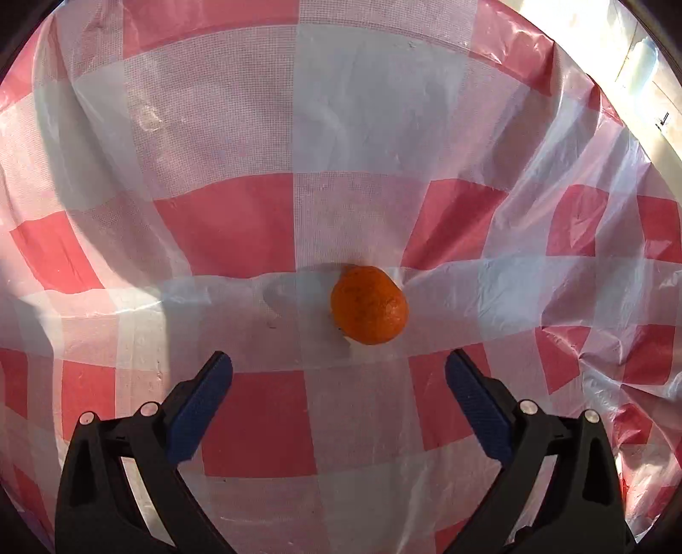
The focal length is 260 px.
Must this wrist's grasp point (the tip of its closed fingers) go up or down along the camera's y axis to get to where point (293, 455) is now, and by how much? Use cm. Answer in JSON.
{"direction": "down", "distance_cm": 4.9}

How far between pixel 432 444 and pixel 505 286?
0.111m

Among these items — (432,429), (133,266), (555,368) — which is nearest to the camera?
(133,266)

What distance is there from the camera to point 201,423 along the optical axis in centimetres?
7.2

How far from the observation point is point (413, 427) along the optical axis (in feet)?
0.389

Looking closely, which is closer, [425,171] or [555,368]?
[425,171]

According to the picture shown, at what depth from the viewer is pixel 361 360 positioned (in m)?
0.134

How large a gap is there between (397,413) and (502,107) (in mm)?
151

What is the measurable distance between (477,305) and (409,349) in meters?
0.057

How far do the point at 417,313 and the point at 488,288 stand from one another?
54 millimetres

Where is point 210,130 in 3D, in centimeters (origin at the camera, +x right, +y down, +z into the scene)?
(-4.2, -4.9, 6.7)

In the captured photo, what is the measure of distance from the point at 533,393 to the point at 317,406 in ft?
0.479

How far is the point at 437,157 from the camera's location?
9.4 cm

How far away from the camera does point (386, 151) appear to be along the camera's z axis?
9.0 cm

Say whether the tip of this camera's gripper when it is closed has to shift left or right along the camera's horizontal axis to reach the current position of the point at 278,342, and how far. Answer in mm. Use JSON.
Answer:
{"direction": "left", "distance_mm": 31}

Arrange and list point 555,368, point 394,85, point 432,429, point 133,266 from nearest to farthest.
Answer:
point 394,85
point 133,266
point 432,429
point 555,368

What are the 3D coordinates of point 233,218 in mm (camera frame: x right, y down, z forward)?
(-43, -25, 99)

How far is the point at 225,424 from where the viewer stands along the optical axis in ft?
0.353

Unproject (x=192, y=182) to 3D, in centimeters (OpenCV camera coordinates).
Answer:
(-5.3, -3.6, 8.0)

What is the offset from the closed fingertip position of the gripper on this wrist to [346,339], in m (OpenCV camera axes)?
(0.004, -0.004, 0.008)

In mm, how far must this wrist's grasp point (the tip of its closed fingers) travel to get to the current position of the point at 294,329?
26

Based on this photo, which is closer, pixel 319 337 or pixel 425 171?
pixel 425 171

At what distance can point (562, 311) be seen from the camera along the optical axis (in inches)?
5.98

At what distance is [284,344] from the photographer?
13.3cm

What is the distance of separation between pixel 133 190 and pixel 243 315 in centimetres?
8.5

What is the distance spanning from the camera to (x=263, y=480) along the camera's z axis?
9.6 cm
